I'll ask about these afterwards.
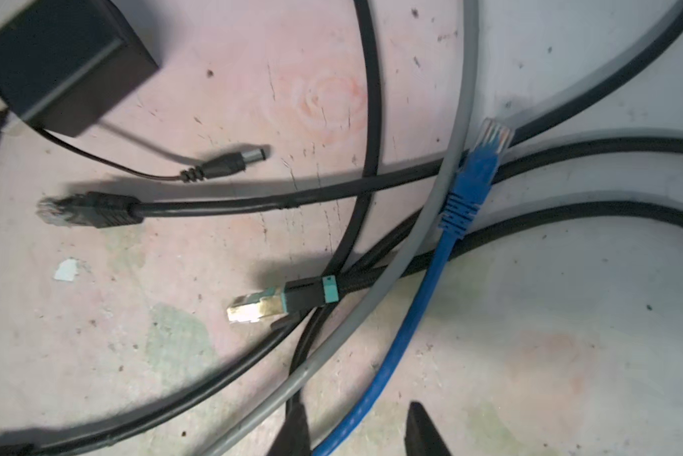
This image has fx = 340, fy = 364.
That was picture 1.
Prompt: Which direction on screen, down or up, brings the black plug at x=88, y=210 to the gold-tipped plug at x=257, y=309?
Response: Down.

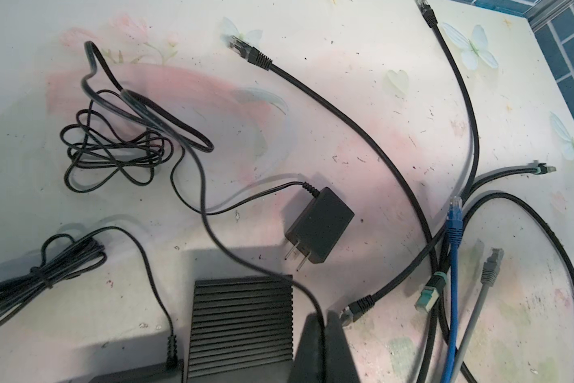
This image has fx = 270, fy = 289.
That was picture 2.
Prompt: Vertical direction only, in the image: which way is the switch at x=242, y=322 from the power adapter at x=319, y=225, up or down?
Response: Down.

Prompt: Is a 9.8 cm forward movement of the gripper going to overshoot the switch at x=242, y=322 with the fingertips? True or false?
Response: True.

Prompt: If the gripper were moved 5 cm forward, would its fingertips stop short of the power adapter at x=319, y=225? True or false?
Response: True.

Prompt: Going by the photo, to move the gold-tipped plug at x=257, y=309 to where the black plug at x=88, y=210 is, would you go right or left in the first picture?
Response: Left.

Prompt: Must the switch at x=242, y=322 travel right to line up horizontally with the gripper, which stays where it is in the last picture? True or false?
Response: True.

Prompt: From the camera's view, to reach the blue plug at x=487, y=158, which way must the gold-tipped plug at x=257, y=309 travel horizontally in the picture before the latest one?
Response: Right.

